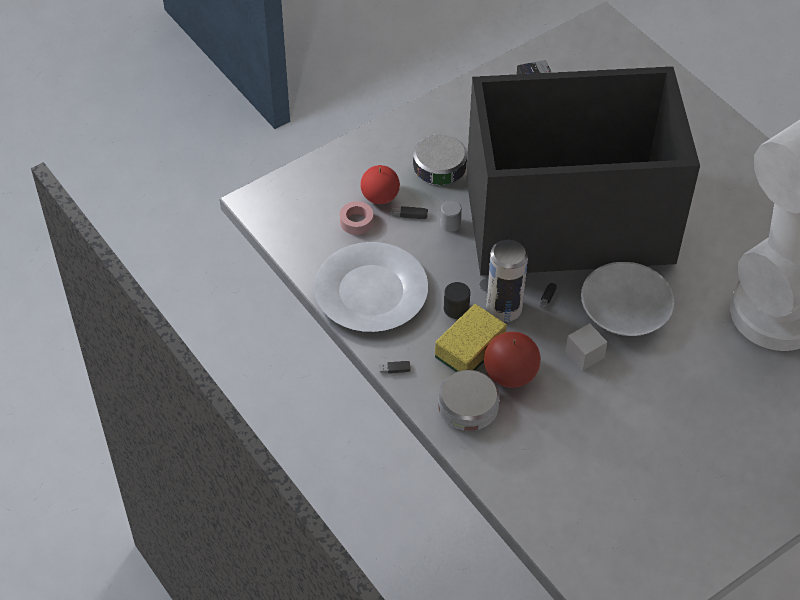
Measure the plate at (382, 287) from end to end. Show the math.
Actual size ≈ 16.8 cm
Endpoints: (314, 287), (427, 287)
Size in the image = 427 - 314 = 113 px
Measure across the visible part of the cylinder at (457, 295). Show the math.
Actual size ≈ 5.3 cm
Endpoints: (457, 282), (457, 318)
Size in the image = 318 - 282 = 36 px
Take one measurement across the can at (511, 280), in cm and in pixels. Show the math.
Actual size ≈ 5.1 cm
Endpoints: (488, 279), (524, 282)
Size in the image = sqrt((524 - 488)^2 + (282 - 279)^2) = 36 px
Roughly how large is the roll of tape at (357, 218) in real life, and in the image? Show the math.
Actual size ≈ 4.9 cm
Endpoints: (340, 218), (372, 218)
Size in the image = 372 - 340 = 32 px
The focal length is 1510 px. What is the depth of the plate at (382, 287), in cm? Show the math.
Depth = focal length * actual size / size in the image = 1510 * 16.8 / 113 = 224.5 cm
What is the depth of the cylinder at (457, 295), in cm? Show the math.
Depth = focal length * actual size / size in the image = 1510 * 5.3 / 36 = 222.3 cm
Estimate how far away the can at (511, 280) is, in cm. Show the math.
Depth = focal length * actual size / size in the image = 1510 * 5.1 / 36 = 213.9 cm
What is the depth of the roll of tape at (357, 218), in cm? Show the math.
Depth = focal length * actual size / size in the image = 1510 * 4.9 / 32 = 231.2 cm
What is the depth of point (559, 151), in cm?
234.9
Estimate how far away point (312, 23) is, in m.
3.867
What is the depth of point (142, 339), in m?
2.012
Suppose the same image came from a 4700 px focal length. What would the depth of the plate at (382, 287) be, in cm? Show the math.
Depth = focal length * actual size / size in the image = 4700 * 16.8 / 113 = 698.8 cm
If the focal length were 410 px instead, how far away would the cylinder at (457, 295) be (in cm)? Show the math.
Depth = focal length * actual size / size in the image = 410 * 5.3 / 36 = 60.4 cm
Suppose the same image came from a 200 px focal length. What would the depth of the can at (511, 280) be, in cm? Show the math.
Depth = focal length * actual size / size in the image = 200 * 5.1 / 36 = 28.3 cm
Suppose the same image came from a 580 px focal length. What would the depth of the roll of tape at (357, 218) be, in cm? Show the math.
Depth = focal length * actual size / size in the image = 580 * 4.9 / 32 = 88.8 cm
